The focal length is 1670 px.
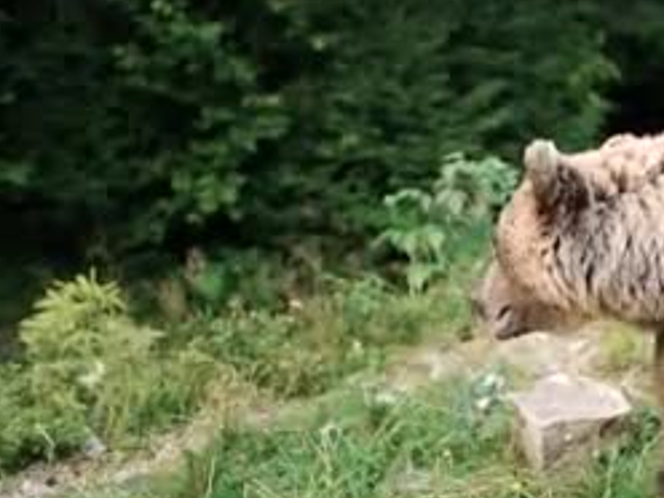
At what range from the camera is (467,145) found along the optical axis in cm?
963

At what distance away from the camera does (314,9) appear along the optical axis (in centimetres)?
962

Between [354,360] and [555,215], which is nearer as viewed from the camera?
[555,215]

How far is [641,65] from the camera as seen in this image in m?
11.3

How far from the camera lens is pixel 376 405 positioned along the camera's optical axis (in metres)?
5.72

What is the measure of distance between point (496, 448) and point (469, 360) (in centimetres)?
94

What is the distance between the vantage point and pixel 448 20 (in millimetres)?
10013

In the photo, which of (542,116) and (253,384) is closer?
(253,384)

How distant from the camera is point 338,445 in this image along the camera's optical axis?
18.1 feet

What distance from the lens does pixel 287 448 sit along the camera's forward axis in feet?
18.4

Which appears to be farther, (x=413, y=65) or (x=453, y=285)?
(x=413, y=65)

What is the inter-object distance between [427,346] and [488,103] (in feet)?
11.1

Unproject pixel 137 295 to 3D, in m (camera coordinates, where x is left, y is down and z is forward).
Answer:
(1.03, 0.25, 9.13)

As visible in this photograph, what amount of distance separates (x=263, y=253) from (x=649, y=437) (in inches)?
174

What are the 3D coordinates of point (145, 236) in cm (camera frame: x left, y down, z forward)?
(102, -7, 945)

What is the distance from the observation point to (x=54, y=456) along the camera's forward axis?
620 centimetres

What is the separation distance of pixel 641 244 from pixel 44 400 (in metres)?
3.05

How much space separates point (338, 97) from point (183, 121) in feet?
3.01

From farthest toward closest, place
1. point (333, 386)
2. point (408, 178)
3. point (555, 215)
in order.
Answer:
point (408, 178) > point (333, 386) > point (555, 215)

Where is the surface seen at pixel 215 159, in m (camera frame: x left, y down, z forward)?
(0.64, -0.50, 9.40)

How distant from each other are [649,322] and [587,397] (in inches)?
49.4

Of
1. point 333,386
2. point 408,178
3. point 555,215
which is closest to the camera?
point 555,215

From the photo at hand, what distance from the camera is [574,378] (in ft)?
18.6
